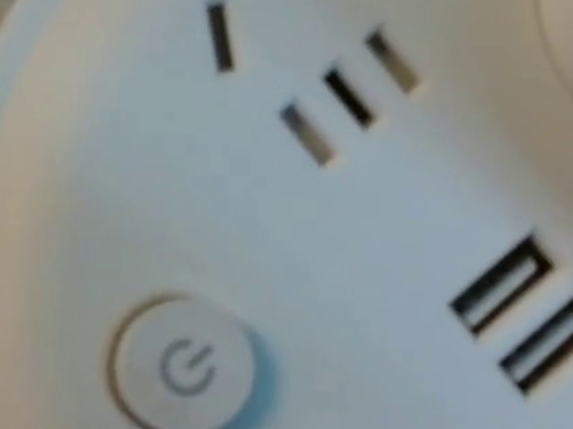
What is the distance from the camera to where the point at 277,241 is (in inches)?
5.37

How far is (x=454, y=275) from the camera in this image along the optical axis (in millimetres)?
142

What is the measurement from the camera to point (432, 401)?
0.14 metres

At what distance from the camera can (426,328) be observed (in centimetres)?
14.0

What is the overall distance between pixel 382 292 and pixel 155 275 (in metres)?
0.03

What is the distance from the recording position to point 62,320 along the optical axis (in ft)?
0.42

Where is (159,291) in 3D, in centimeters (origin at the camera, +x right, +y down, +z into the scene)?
(-1.3, 0.8, 13.2)

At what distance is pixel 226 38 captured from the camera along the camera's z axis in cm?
13.8

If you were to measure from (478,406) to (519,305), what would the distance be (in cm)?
1.2

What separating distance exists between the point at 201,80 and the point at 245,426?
3.8cm

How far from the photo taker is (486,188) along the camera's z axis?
144mm

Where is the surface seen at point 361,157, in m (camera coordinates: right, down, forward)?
(0.008, -0.006, 0.140)

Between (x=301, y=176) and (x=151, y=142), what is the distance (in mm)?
17

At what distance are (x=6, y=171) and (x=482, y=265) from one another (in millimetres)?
54

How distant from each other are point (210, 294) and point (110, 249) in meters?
0.01

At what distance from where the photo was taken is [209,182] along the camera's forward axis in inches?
5.32

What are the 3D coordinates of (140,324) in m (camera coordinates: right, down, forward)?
(-0.015, 0.012, 0.129)

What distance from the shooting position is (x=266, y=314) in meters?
0.14
